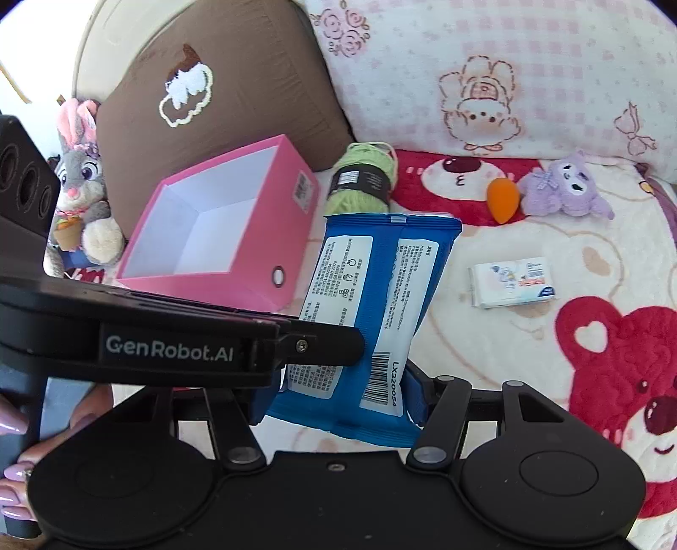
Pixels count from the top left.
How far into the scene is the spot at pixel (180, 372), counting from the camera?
6.8 centimeters, roughly.
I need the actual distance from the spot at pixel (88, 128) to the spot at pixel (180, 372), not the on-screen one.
93.9 centimeters or so.
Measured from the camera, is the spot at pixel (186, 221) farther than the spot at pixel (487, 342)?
Yep.
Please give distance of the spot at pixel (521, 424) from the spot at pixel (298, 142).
About 44.8 centimeters, straight-line.
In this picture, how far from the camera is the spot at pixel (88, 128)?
Somewhere near 57.0 centimeters.
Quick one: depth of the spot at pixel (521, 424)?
That's 6.2 centimeters.
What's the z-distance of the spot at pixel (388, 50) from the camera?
Estimated at 28.4 centimeters.
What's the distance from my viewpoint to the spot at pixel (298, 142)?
The camera is 42.0 centimeters from the spot at pixel (298, 142).
